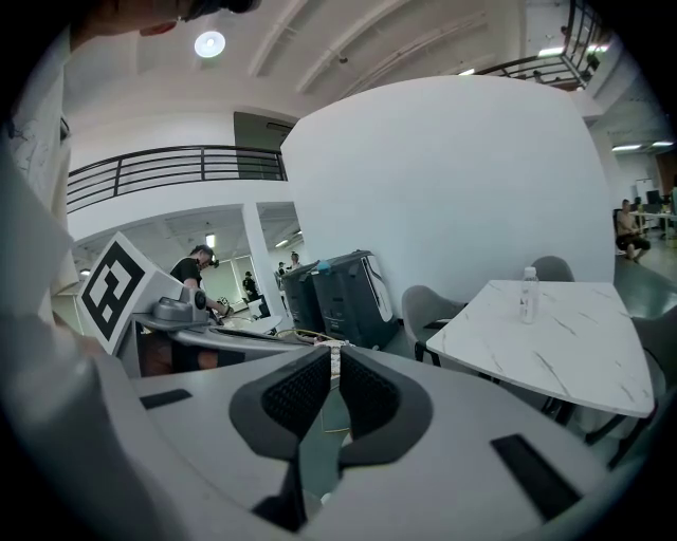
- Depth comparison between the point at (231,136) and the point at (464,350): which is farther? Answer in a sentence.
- The farther one is the point at (231,136).
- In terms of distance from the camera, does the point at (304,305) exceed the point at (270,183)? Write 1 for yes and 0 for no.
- 0
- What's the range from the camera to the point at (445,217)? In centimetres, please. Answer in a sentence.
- The camera is 130 centimetres from the point at (445,217).
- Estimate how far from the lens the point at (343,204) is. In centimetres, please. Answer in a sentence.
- I'd say 209 centimetres.
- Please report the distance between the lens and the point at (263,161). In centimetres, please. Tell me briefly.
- Estimated at 280 centimetres.
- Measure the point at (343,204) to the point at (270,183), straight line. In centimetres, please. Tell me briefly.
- 165 centimetres
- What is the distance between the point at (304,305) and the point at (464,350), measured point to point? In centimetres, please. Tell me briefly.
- Roughly 192 centimetres.
